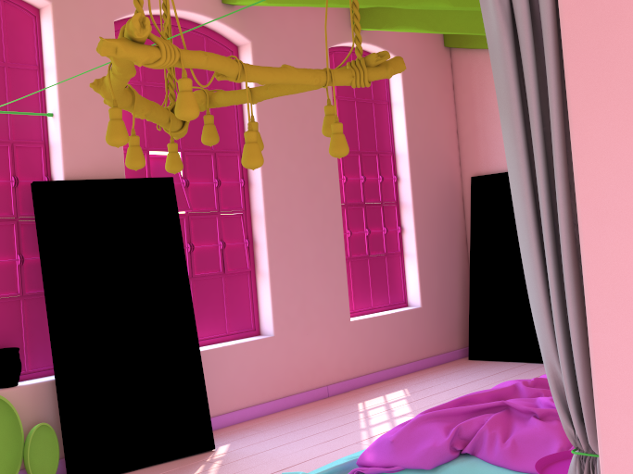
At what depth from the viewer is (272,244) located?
25.9 feet

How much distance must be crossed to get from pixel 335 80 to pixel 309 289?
4.33m

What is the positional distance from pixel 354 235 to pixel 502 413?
421 centimetres

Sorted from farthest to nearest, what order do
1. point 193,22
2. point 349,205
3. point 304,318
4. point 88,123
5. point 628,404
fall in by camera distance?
point 349,205 > point 304,318 > point 193,22 > point 88,123 > point 628,404

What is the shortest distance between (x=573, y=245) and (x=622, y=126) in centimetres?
46

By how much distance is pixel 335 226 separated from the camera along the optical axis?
8.53m

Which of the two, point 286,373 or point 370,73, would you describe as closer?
point 370,73

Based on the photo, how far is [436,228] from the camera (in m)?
9.79

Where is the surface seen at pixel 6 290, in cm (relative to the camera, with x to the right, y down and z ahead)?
(-232, 40, 622)

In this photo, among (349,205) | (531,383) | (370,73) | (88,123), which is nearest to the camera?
(370,73)

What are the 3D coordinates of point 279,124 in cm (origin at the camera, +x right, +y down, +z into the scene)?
(-36, -110, 803)

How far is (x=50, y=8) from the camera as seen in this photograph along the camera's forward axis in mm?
6382

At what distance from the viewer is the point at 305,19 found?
27.5 feet

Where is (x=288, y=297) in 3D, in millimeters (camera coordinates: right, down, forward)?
(-268, 587, 7997)

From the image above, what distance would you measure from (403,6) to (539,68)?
326 cm

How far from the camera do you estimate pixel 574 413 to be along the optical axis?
292cm

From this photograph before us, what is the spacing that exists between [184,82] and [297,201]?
484cm

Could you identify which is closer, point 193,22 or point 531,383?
point 531,383

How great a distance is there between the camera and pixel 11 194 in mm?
6282

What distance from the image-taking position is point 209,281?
7.60m

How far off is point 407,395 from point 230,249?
2.23 meters

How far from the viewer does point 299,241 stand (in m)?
8.15

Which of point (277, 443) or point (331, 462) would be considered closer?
point (331, 462)
